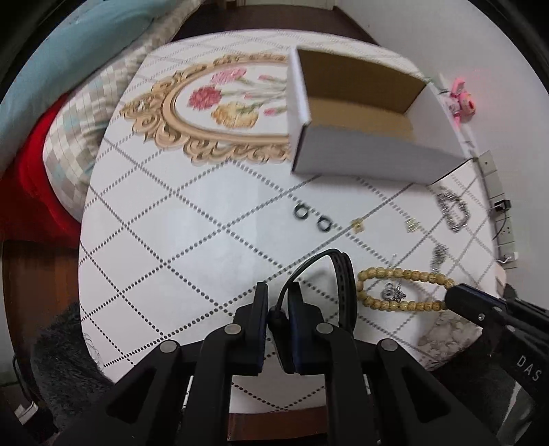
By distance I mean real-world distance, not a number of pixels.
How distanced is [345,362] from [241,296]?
12.1 centimetres

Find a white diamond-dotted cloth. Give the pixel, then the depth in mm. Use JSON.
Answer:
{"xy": [192, 240], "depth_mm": 174}

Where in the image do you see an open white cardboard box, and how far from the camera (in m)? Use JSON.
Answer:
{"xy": [360, 113], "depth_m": 0.213}

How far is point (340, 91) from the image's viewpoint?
207 millimetres

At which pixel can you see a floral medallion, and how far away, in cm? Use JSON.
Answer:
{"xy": [213, 110], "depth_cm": 20.6}

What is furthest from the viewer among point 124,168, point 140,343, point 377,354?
point 124,168

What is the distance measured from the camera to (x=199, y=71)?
0.731 feet

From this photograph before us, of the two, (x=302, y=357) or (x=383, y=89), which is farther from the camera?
(x=383, y=89)

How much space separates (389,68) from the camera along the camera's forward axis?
15.9 centimetres

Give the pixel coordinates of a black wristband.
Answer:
(343, 274)

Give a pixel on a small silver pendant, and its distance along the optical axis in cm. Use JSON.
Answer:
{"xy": [395, 292], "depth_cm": 17.4}

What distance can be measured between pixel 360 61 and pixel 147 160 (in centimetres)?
25.9

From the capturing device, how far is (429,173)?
0.583 ft

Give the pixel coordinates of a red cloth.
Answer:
(31, 178)

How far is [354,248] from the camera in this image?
18.1 centimetres

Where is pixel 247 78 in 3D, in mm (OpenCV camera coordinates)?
(-37, -203, 221)

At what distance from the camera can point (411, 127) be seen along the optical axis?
21.5 centimetres

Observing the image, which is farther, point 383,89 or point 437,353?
point 383,89

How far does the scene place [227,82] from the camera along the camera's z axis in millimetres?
218

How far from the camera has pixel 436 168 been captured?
0.164 metres

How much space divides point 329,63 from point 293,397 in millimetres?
338

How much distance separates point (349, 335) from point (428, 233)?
0.186 metres

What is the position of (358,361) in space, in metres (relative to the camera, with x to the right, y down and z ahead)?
(0.028, 0.044, 0.058)
